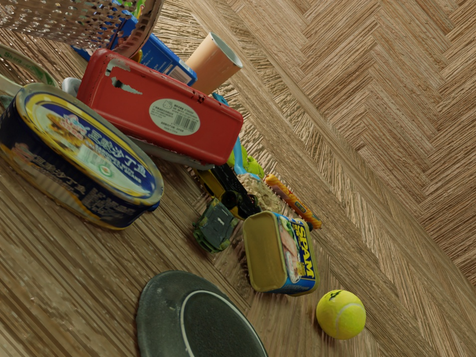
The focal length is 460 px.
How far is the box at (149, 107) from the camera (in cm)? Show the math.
Edges: (83, 76), (234, 146)
True span ≈ 19.7 cm
Span in the image = sqrt((234 - 83)^2 + (146 - 76)^2) = 166 px
Distance from the camera = focal length * true span / span in the image = 460 * 19.7 / 166 = 54.6 cm
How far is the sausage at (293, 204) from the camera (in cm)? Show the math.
Edges: (266, 175), (320, 228)
True span ≈ 14.6 cm
Span in the image = sqrt((320 - 266)^2 + (228 - 175)^2) = 76 px
Distance from the camera = focal length * true span / span in the image = 460 * 14.6 / 76 = 88.4 cm
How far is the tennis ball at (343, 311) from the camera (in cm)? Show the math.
Edges: (315, 314), (366, 314)
True span ≈ 6.9 cm
Span in the image = 366 - 315 = 51 px
Distance from the camera = focal length * true span / span in the image = 460 * 6.9 / 51 = 62.2 cm
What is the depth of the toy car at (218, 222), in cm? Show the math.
Edges: (228, 210), (202, 247)
True span ≈ 5.4 cm
Span in the image = sqrt((228 - 202)^2 + (247 - 210)^2) = 45 px
Distance from the camera = focal length * true span / span in the image = 460 * 5.4 / 45 = 55.2 cm
